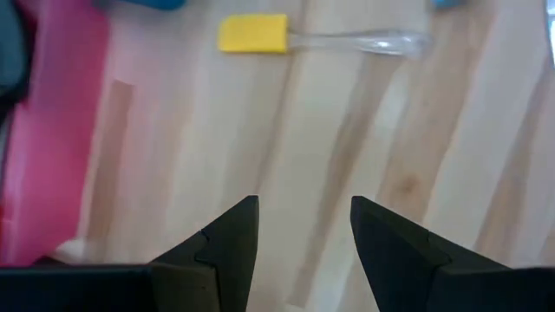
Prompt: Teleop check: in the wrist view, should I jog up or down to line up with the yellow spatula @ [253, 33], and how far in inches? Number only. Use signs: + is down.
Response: -2.9

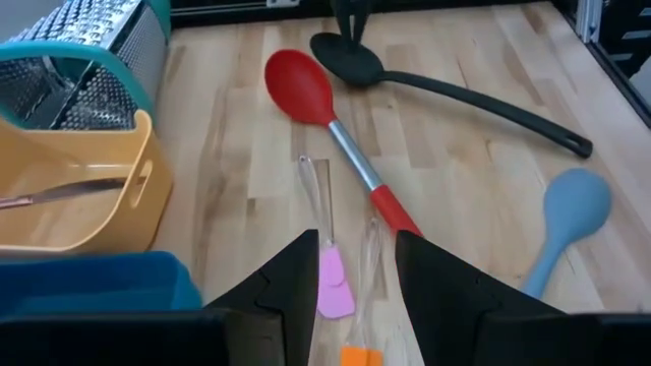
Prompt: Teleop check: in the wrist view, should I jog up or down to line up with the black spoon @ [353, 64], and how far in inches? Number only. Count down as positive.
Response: -2.3

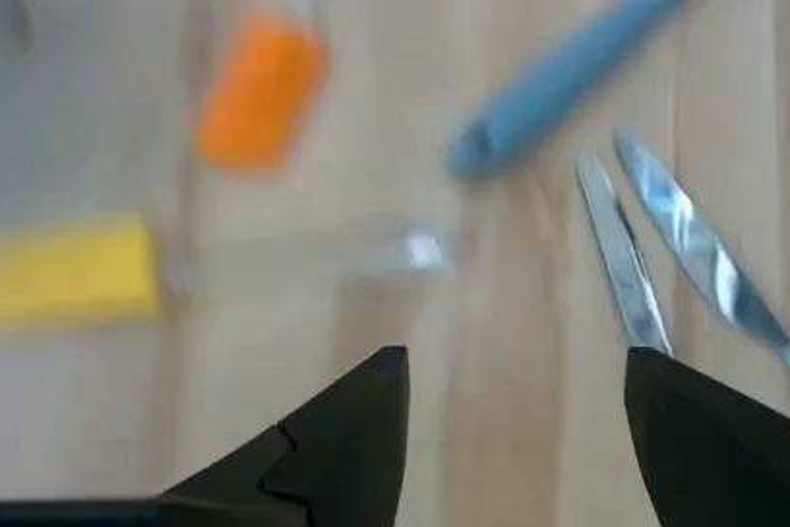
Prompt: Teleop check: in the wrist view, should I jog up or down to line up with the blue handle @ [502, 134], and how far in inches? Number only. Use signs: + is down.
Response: -0.8

